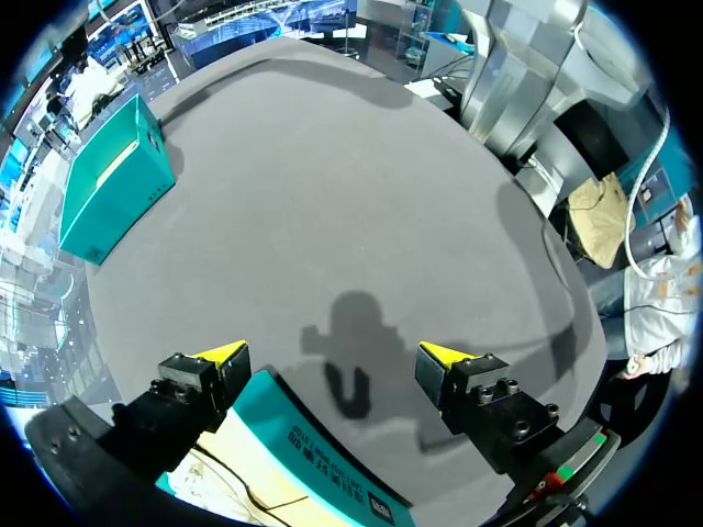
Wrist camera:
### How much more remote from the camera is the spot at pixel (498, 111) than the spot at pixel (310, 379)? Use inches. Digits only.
8.6

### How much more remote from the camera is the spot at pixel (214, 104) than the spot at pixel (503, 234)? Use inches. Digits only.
3.5

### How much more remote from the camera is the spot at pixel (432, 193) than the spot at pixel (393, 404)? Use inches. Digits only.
3.7

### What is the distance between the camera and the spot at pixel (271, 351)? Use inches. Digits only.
11.7

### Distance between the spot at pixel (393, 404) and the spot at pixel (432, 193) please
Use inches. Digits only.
13.6

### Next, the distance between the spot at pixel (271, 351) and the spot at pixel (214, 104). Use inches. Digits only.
24.7

